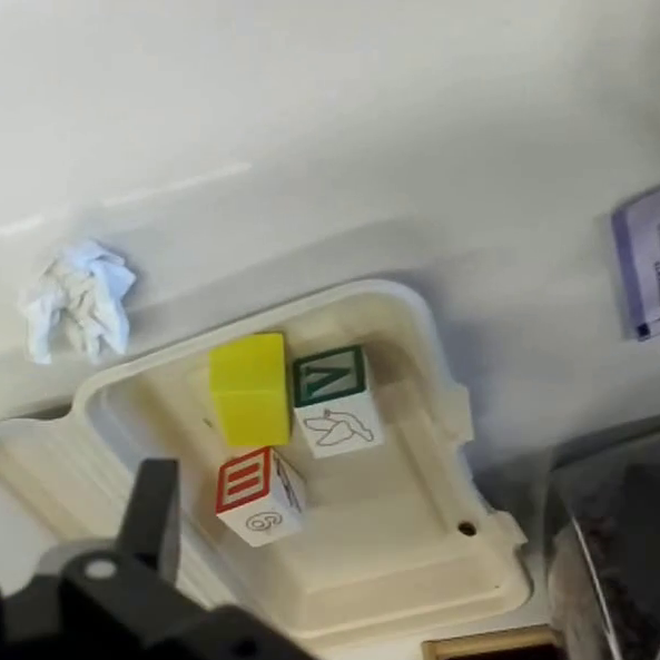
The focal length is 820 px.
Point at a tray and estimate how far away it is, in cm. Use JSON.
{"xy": [387, 528], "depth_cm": 41.9}
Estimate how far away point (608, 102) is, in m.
0.268
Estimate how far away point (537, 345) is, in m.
0.339
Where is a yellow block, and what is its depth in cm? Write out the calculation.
Pixel: (250, 391)
Endpoints: (210, 393), (291, 388)
Size in the image = sqrt((291 - 210)**2 + (393 - 388)**2) = 81 px
True size ~ 3.3 cm
Distance from the camera = focal length * true size / size in the image = 820 * 3.3 / 81 = 33.4 cm
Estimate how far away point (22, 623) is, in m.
0.111
